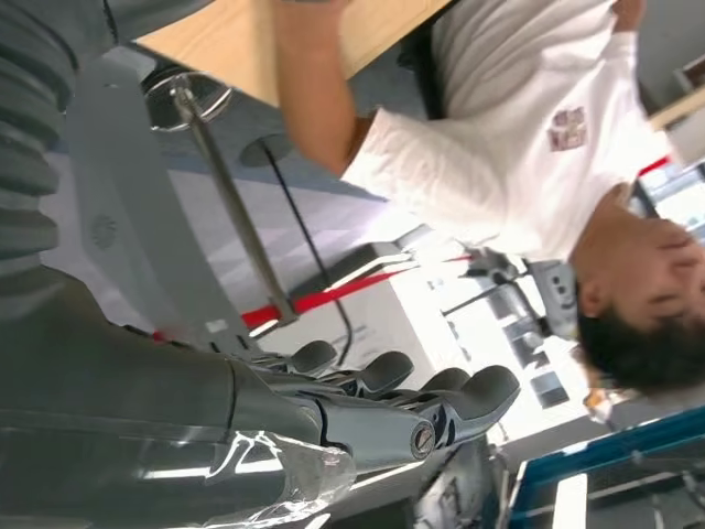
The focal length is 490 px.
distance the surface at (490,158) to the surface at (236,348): 33.9 inches
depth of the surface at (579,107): 30.9 inches
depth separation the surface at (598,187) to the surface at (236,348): 20.9 inches
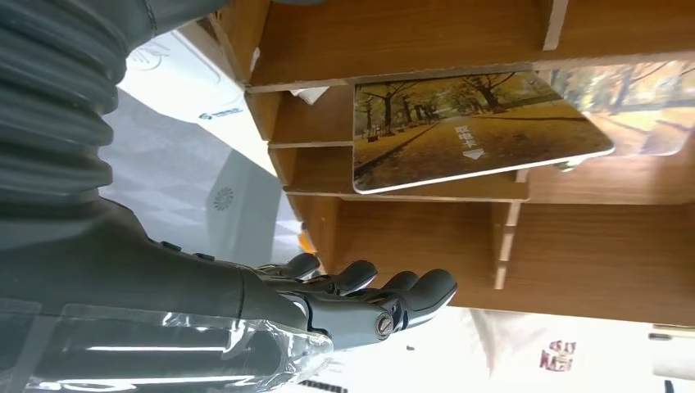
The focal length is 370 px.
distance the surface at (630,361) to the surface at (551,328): 6.0 inches
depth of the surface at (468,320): 28.4 inches
